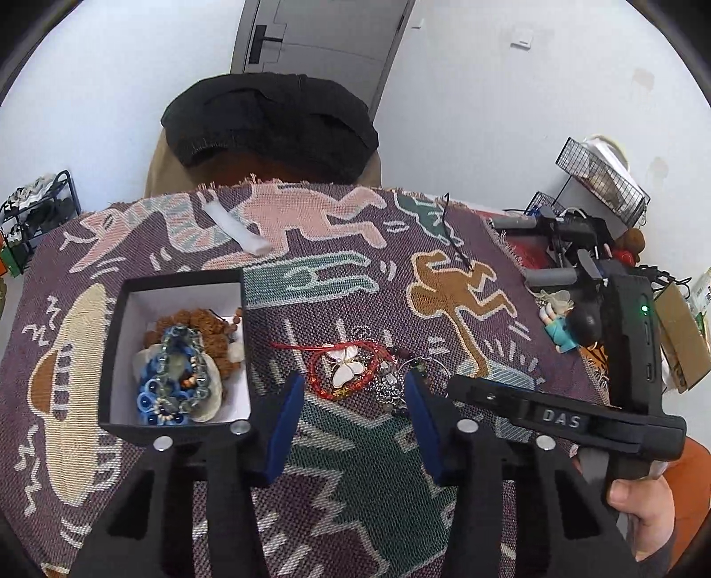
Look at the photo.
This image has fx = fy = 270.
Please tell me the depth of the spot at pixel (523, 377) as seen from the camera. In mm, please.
About 271 mm.
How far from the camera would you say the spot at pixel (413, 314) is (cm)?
About 28.9 cm.
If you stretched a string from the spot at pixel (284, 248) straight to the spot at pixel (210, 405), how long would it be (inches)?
About 7.8 in.
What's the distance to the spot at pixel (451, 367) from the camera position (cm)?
About 25.7 cm.
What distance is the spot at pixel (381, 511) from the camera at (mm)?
About 157 mm.
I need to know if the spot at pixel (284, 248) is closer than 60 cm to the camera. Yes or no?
Yes.
